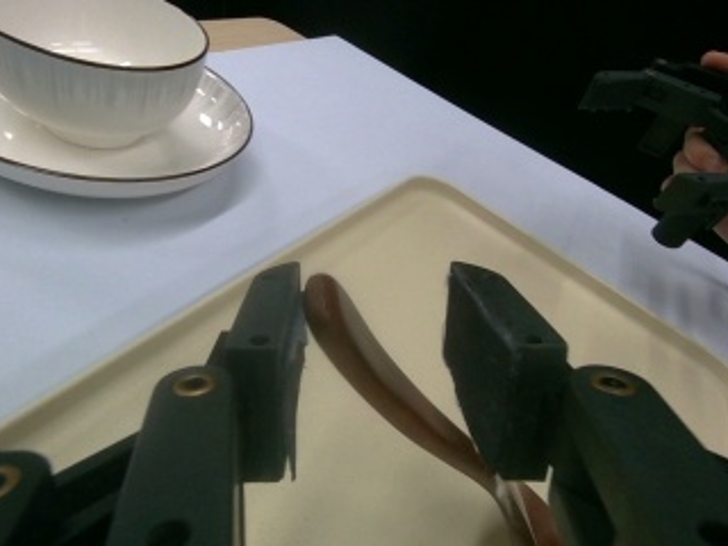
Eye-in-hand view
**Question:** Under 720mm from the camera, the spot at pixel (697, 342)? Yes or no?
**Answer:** Yes

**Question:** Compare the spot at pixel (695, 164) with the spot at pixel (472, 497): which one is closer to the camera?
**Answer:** spot at pixel (472, 497)

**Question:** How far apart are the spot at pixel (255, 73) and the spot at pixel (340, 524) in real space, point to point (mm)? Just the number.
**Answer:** 388

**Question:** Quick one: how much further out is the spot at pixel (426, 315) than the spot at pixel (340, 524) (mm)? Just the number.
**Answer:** 103

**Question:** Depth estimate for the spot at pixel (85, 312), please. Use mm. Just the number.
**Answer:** 202

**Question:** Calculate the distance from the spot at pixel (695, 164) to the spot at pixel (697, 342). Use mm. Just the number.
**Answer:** 121

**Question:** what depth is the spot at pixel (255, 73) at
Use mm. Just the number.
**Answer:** 440

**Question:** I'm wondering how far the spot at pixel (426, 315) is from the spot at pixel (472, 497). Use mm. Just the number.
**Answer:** 101

